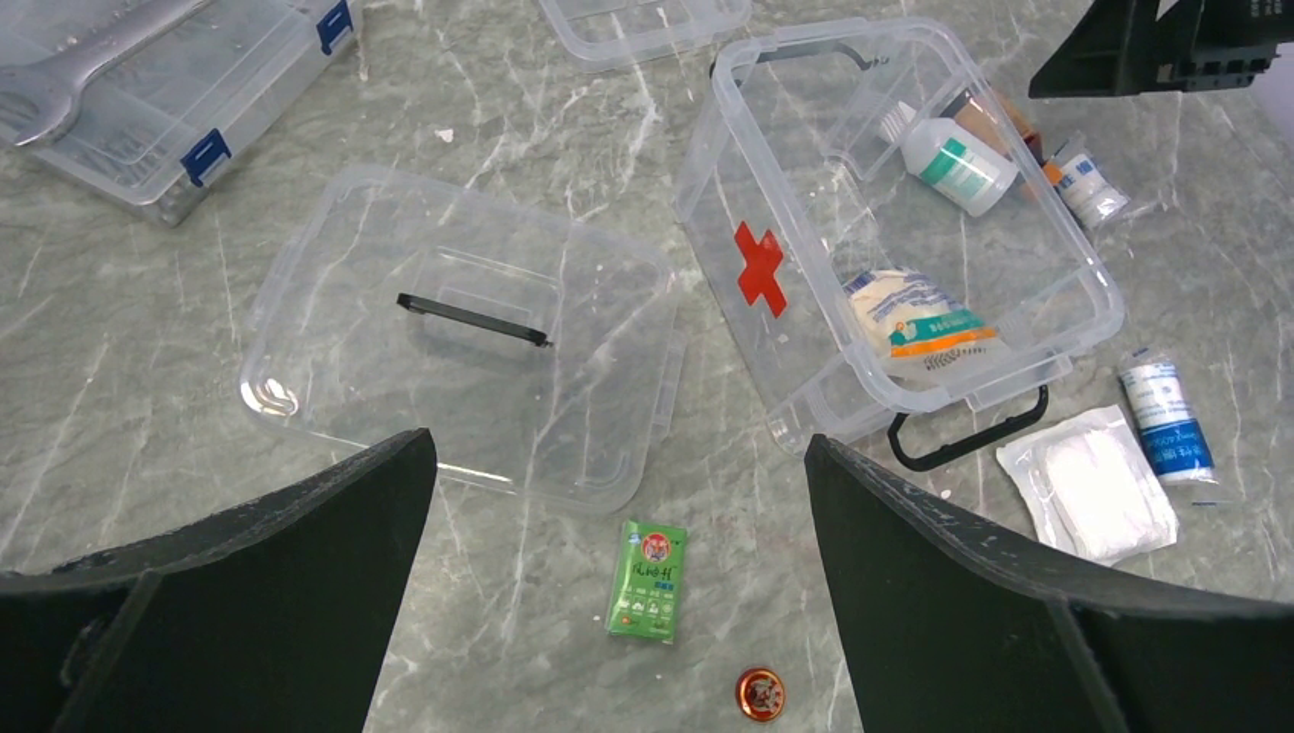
[request] Seen from the camera, does reaching the bandage packet seen at [1081, 472] from its right put the hand between the green sachet seen at [653, 542] and the bandage packet seen at [1081, 472]?
[reply] no
[request] Suppose the bandage packet seen at [1081, 472] and the green sachet seen at [653, 542] swapped spots. In the image, which side of the green sachet seen at [653, 542] would the bandage packet seen at [1081, 472] then be on: left or right?
[reply] left
